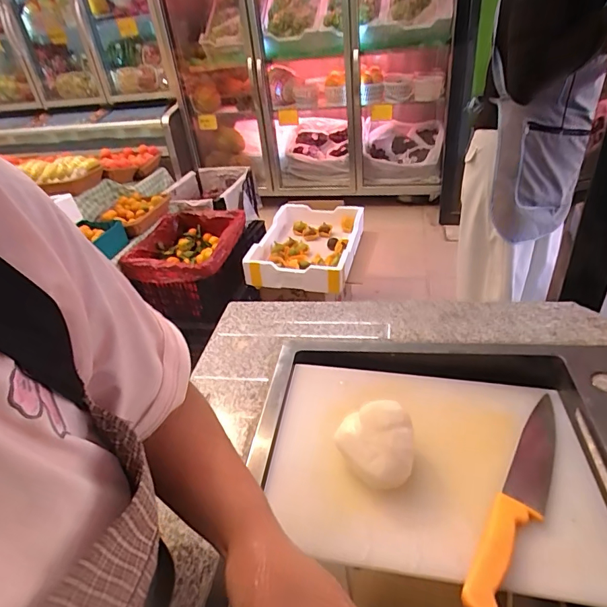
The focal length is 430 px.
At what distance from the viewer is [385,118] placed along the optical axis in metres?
2.037

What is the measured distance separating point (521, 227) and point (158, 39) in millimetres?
1953

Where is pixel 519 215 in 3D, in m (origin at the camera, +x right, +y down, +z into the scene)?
(0.508, -0.208, 1.021)

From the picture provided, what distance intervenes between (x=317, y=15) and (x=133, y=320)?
6.087ft

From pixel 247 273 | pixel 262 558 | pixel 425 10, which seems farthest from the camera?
pixel 247 273

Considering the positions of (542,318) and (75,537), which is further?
(542,318)

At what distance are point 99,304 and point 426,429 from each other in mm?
425

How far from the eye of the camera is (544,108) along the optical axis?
2.669ft

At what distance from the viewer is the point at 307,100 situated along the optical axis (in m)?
2.175

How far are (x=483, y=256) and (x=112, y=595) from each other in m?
1.216

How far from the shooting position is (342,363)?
2.162ft

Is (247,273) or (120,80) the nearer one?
(247,273)

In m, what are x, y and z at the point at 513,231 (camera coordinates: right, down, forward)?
(0.503, -0.174, 1.043)

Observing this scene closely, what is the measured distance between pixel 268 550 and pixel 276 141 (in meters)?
2.552

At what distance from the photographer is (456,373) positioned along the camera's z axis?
630mm

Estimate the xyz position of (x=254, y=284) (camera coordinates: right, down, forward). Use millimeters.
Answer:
(-186, -71, 1659)

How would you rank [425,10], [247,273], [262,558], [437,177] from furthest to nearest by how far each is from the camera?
[437,177] → [247,273] → [425,10] → [262,558]

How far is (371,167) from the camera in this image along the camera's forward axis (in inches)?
93.79

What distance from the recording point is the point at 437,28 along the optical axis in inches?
48.19

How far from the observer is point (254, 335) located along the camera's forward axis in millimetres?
726

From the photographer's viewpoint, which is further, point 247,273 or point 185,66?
point 185,66

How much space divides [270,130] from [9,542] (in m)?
2.577

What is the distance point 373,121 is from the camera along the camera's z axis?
6.958ft
